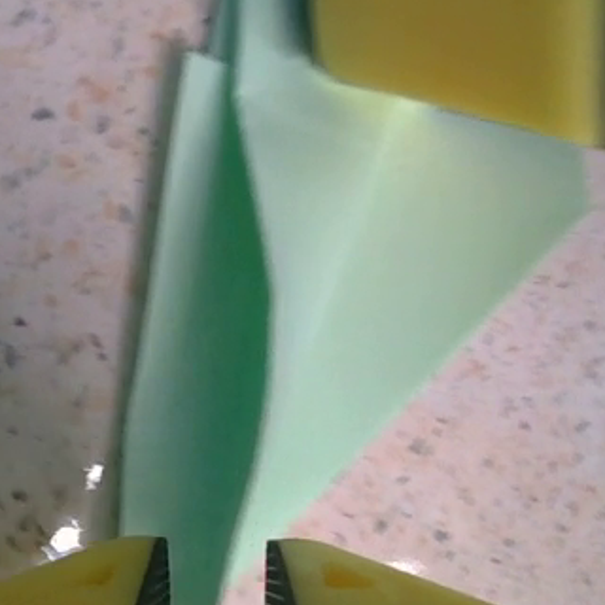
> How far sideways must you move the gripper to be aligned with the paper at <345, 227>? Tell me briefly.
From here, 0.021 meters right.
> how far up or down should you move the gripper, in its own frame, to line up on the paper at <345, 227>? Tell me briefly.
0.026 meters up in the tool frame.
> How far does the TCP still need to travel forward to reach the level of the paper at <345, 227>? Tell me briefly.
Roughly 0.052 meters.
